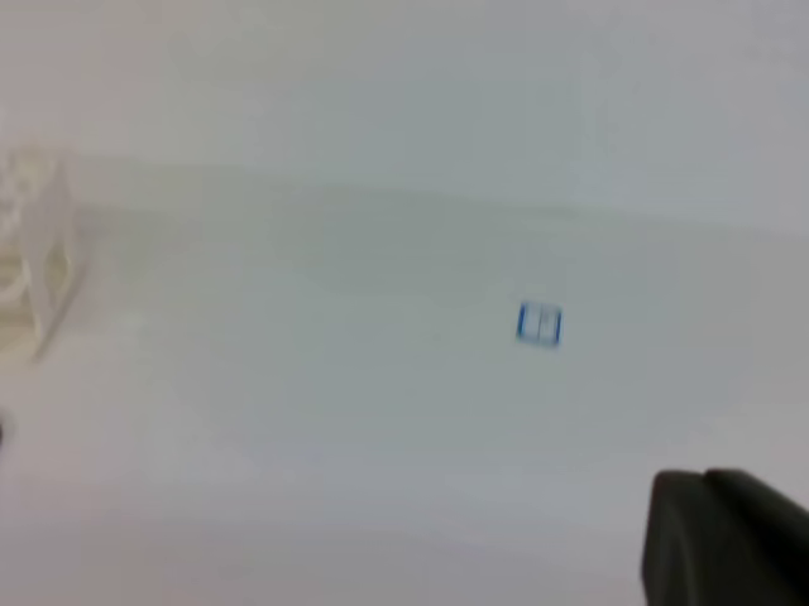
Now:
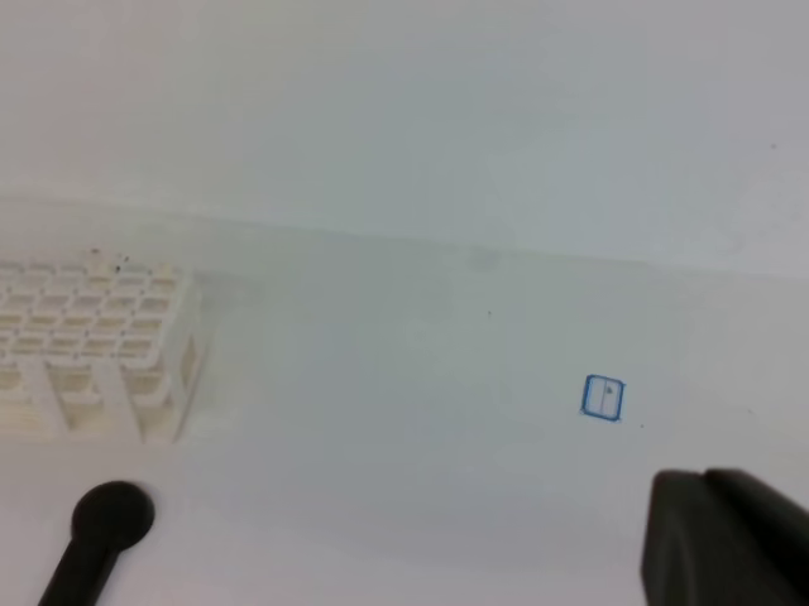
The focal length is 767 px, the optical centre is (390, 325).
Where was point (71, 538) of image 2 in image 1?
out of view
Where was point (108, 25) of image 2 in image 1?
out of view
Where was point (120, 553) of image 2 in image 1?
out of view
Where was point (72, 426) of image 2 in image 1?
out of view
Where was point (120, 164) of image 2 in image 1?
out of view
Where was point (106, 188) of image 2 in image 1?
out of view
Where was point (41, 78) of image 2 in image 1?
out of view
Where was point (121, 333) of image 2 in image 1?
out of view
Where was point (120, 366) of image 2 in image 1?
out of view
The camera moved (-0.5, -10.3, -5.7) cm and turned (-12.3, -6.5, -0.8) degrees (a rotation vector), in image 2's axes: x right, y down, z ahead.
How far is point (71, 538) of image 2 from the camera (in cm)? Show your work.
Match in image 1: out of view, so can't triangulate
Depth by eye ≈ 40.8 cm
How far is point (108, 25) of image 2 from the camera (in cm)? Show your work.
Match in image 1: out of view, so can't triangulate
Depth by eye ≈ 53.3 cm
